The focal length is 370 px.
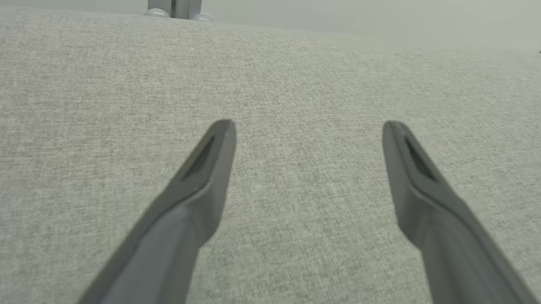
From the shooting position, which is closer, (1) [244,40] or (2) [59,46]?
(2) [59,46]

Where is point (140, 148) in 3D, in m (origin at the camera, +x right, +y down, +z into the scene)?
(-0.055, -0.002, 0.159)

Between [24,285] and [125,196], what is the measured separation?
40 millimetres

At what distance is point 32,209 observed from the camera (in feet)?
0.424

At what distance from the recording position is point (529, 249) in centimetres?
16.4

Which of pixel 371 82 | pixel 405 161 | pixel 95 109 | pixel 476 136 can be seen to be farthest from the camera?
pixel 371 82

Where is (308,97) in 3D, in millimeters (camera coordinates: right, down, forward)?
(23, -33, 215)

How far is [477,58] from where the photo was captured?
36.5 cm

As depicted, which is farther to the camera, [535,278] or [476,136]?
[476,136]

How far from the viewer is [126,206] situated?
13.7 centimetres

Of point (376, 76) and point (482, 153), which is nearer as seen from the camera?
point (482, 153)

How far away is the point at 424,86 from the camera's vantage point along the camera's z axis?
0.875 ft

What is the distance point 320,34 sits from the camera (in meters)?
0.317

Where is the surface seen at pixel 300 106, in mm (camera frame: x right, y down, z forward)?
(17, -26, 207)

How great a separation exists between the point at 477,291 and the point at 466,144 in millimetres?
179

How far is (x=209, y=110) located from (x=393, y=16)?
2.063ft

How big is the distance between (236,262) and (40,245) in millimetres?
61

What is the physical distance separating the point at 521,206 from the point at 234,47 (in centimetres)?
20.0

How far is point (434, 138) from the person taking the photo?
8.34 inches

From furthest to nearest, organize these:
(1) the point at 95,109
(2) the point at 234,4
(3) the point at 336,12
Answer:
(3) the point at 336,12
(2) the point at 234,4
(1) the point at 95,109

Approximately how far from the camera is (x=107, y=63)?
202 millimetres

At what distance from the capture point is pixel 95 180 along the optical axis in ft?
0.468

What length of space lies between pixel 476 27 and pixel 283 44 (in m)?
0.721
